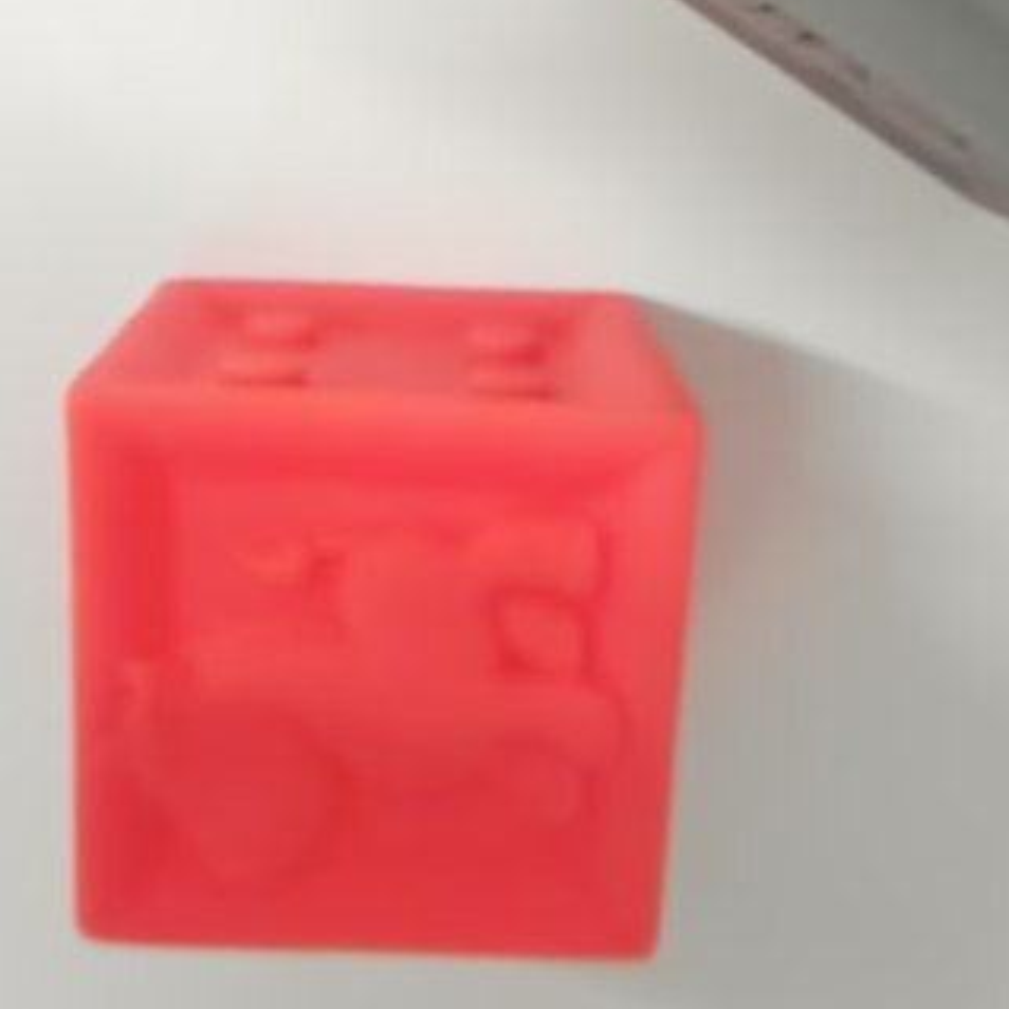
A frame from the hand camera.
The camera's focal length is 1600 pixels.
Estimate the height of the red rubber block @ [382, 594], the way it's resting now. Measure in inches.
It's 2.1 inches tall.

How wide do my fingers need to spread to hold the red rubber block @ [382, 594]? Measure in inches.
Around 2.1 inches, I'd say.

